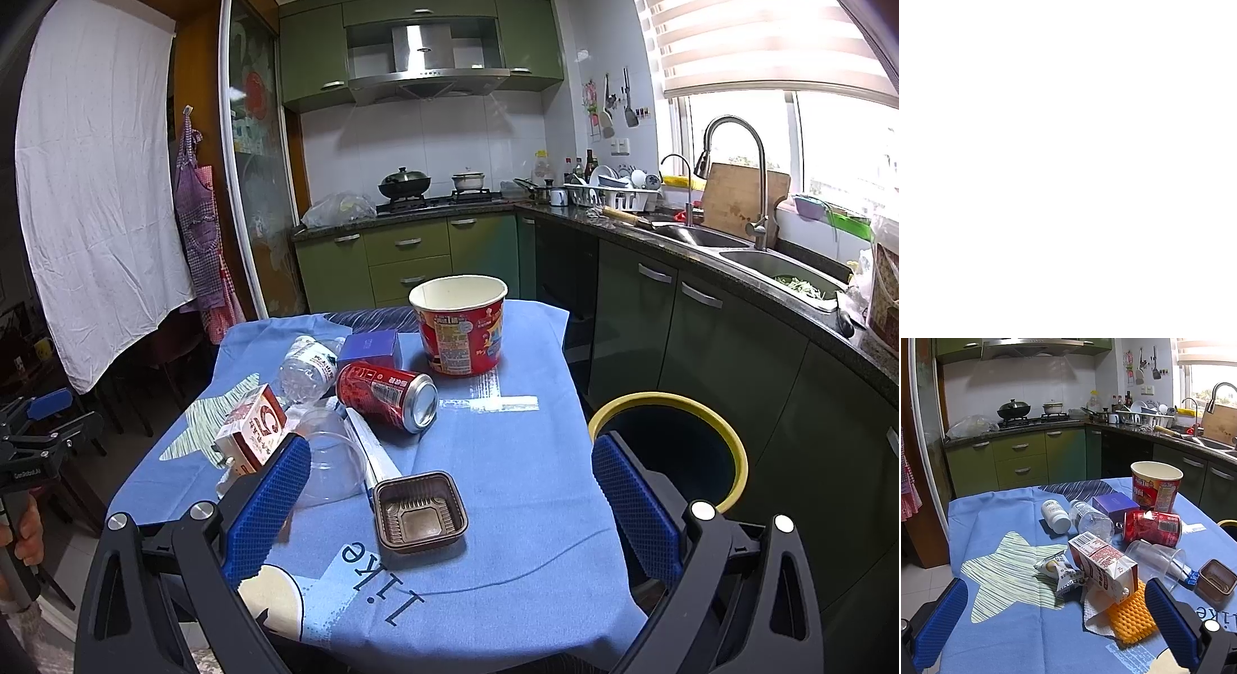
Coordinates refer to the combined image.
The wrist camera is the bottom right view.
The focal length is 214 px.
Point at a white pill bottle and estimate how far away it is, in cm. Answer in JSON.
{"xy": [1056, 516], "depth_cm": 44.6}
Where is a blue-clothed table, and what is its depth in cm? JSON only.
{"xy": [1005, 658], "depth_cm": 22.9}
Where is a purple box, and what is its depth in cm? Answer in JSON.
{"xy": [1114, 506], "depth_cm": 43.7}
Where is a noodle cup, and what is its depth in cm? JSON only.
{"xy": [1156, 487], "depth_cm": 43.6}
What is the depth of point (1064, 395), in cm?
219.1
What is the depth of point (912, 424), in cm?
93.6
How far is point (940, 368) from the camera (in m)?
1.518
